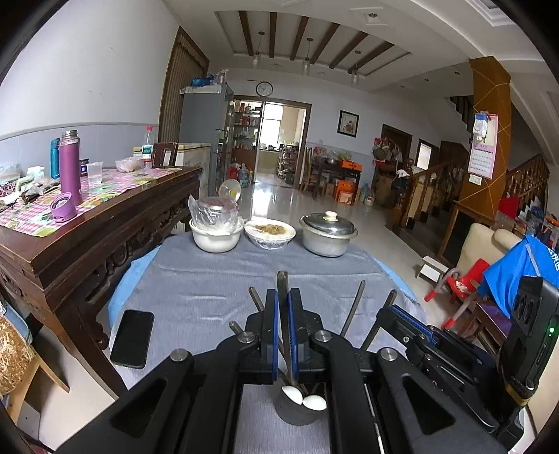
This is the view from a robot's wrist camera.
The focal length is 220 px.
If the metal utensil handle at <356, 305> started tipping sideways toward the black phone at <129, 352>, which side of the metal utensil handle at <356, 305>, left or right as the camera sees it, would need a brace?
left
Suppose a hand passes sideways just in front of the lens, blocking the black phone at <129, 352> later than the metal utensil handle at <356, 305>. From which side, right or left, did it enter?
right
